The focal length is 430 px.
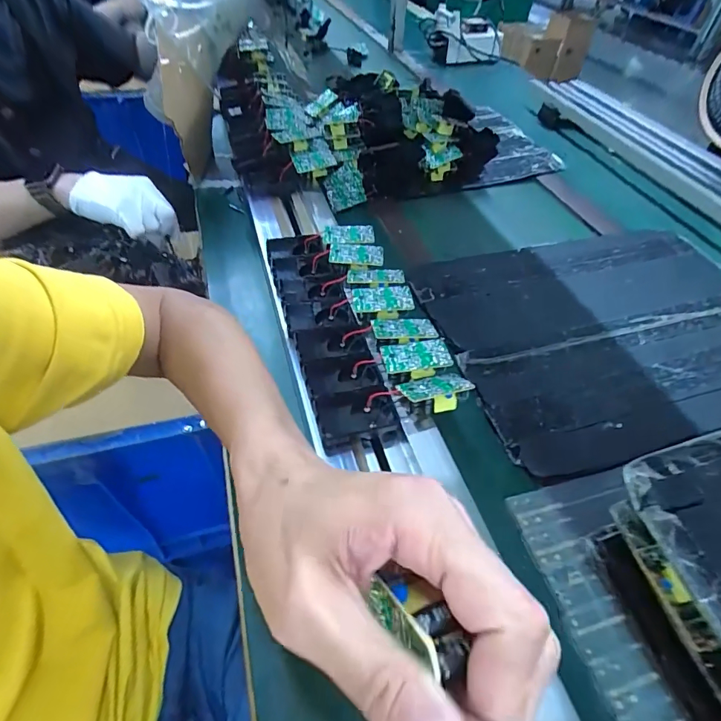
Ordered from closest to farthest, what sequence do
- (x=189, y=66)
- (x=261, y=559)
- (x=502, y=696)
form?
1. (x=502, y=696)
2. (x=261, y=559)
3. (x=189, y=66)

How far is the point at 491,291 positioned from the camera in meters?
0.583

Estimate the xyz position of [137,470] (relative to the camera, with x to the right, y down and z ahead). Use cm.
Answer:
(-27.8, 13.8, 53.5)

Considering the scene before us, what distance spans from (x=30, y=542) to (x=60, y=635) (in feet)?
0.292

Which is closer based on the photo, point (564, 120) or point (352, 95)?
point (352, 95)

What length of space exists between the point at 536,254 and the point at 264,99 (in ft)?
1.685

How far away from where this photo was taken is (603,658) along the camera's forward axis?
1.062 ft

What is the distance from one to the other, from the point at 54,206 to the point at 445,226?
22.02 inches

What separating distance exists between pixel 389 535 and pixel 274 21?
61.72 inches

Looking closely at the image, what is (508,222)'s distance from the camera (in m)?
0.903

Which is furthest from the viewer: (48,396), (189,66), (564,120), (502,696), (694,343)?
(564,120)

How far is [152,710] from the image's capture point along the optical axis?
1.201ft

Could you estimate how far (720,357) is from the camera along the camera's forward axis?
532mm

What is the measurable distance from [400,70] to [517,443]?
4.297ft

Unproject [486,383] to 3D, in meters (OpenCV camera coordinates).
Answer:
(0.144, 0.027, 0.490)

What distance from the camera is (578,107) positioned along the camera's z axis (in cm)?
104.7

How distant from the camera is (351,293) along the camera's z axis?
0.465 metres

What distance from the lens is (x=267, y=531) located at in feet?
0.560

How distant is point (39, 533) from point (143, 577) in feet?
0.589

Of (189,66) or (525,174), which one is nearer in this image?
(189,66)

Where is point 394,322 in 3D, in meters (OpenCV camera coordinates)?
(0.035, -0.040, 0.444)

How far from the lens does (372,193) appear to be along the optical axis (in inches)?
29.18

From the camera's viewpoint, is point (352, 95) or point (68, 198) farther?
point (352, 95)
